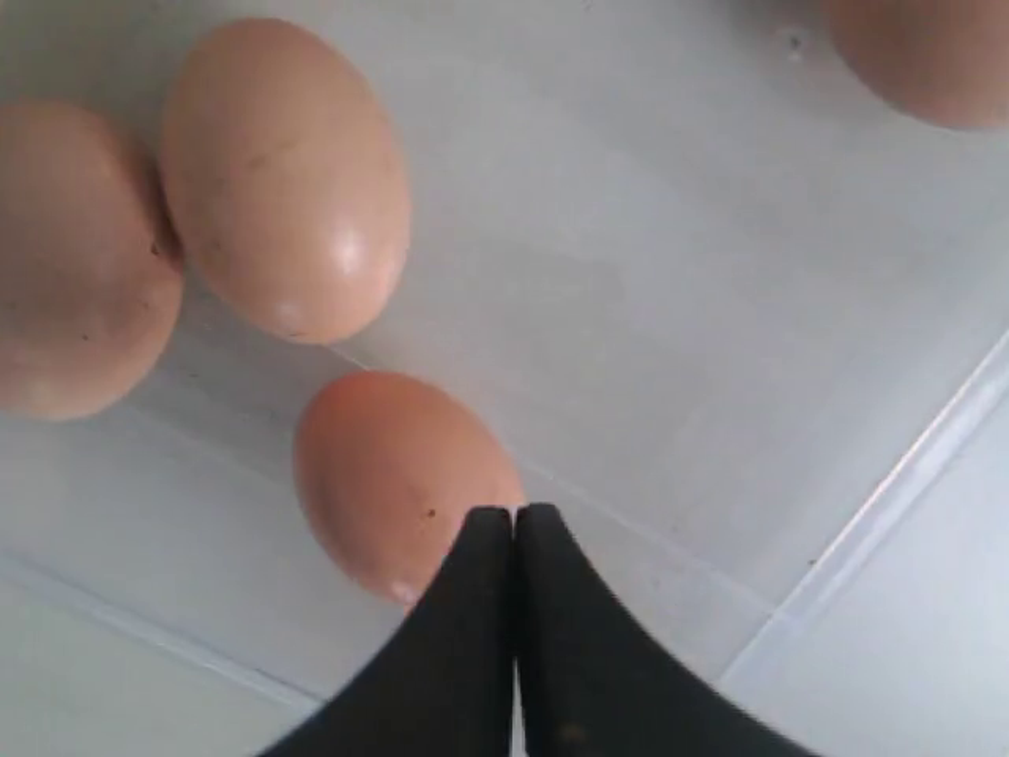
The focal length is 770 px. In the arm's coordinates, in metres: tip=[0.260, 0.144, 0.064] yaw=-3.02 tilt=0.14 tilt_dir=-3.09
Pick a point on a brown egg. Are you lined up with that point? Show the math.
Brown egg: at (286, 172)
Going straight down, the gripper lands at: (475, 421)
Gap right in the image ≈ -0.034 m
Gap up in the image ≈ 0.054 m
Image right, in the arm's axes = (cos(yaw), sin(yaw)) = (cos(-3.02), sin(-3.02)) = (-0.993, -0.121)
Image up, in the arm's axes = (-sin(yaw), cos(yaw)) = (0.121, -0.993)
Move = gap right × image right + gap up × image up = -0.034 × (-0.993, -0.121) + 0.054 × (0.121, -0.993) = (0.040, -0.050) m
Target = tip + move = (0.260, 0.144) + (0.040, -0.050) = (0.300, 0.094) m
Length of the move = √(0.040² + (-0.050)²) = 0.064 m
Lined up (within 0.02 m)? 0.064 ≥ 0.02, so no
